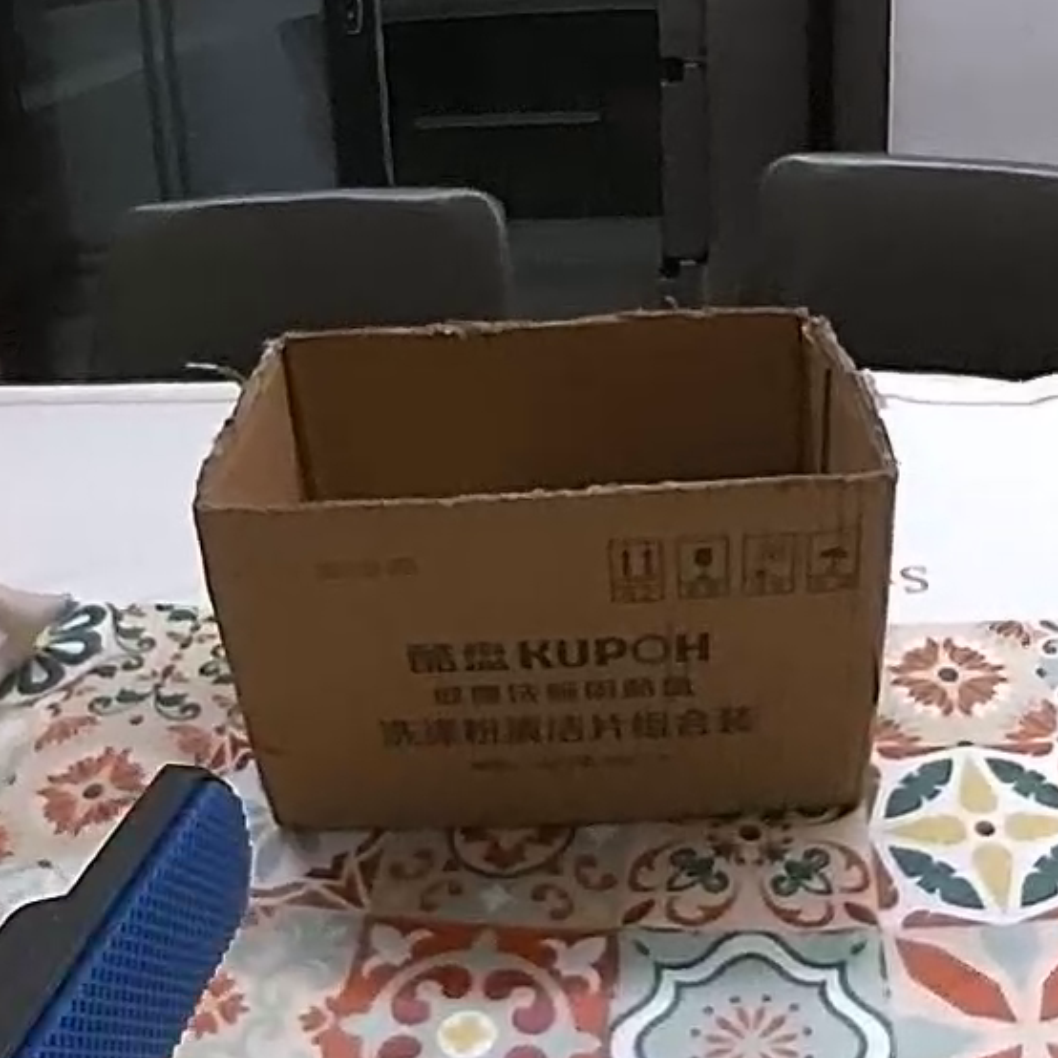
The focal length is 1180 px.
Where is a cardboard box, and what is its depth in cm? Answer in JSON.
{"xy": [512, 570], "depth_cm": 37.6}
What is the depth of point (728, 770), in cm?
42.6
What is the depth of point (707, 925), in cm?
39.0
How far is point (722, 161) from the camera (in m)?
1.817
